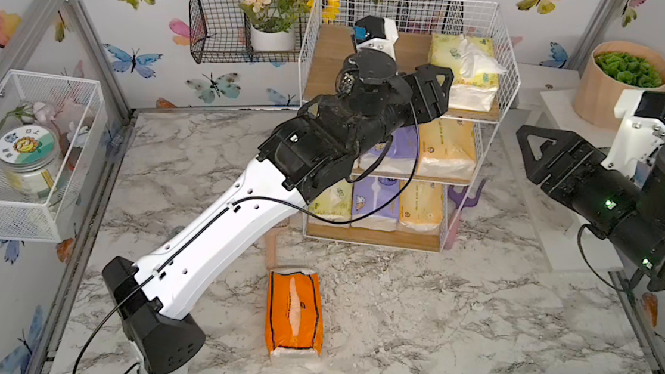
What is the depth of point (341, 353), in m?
0.84
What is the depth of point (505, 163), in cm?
112.5
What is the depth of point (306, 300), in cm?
83.1
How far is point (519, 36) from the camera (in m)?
1.09
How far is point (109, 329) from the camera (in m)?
0.87
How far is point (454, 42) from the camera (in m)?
0.69
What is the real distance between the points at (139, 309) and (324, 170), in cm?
22.2
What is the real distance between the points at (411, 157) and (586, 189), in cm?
32.1
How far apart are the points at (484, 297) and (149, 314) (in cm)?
70.7
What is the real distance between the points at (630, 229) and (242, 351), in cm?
67.4
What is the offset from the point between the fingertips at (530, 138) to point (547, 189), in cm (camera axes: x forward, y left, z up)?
-9.0, 2.6, -5.7
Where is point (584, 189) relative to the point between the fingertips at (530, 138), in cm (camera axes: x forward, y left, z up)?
-9.5, -1.0, -5.7
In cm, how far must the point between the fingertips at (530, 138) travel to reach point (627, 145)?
11.1
